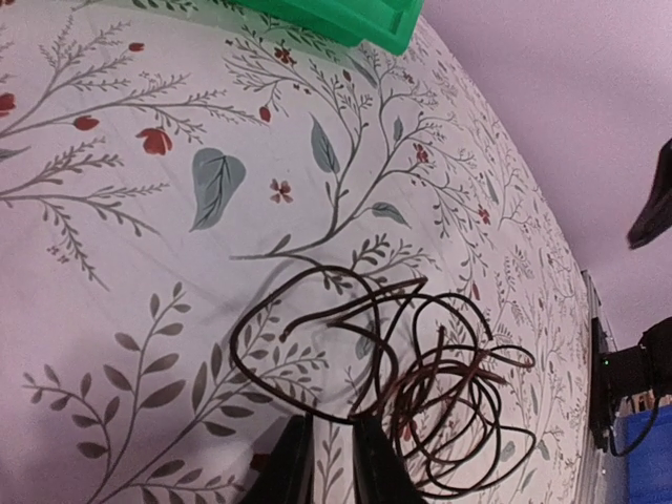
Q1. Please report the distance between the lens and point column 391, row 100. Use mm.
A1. 225 millimetres

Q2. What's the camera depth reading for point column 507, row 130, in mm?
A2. 481 millimetres

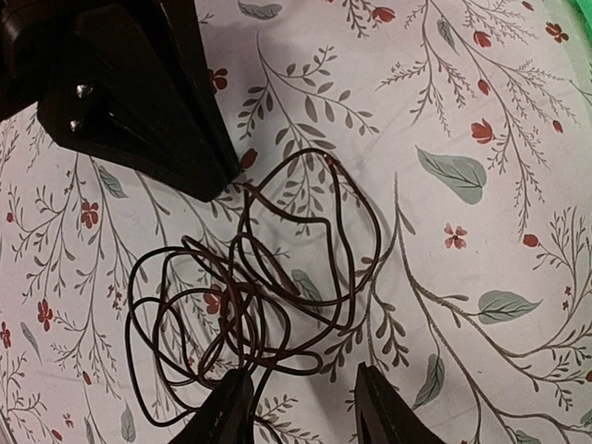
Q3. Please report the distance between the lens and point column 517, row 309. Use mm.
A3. 109 millimetres

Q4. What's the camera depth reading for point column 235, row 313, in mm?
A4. 122 millimetres

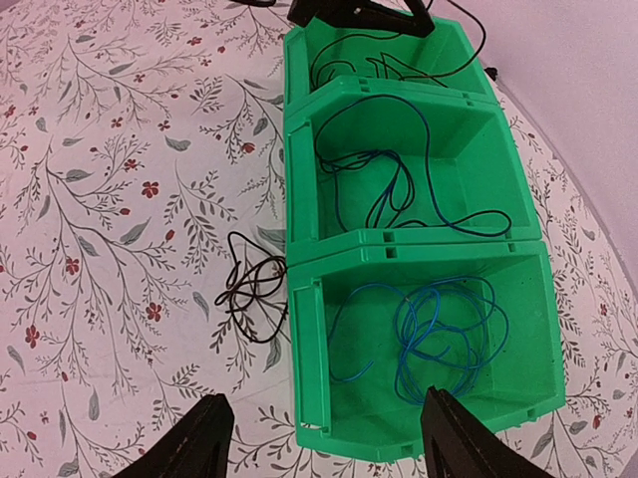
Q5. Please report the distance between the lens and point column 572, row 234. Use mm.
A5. 314 millimetres

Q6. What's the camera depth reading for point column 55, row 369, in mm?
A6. 202 millimetres

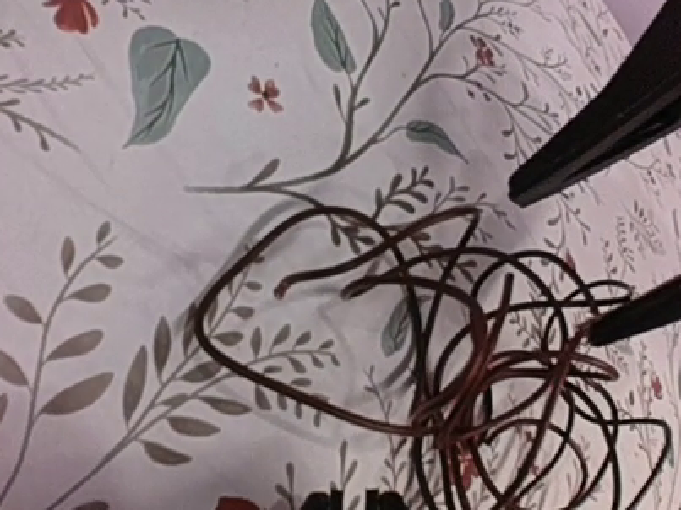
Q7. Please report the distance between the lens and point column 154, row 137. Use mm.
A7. 110 millimetres

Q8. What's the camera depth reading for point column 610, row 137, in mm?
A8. 124 millimetres

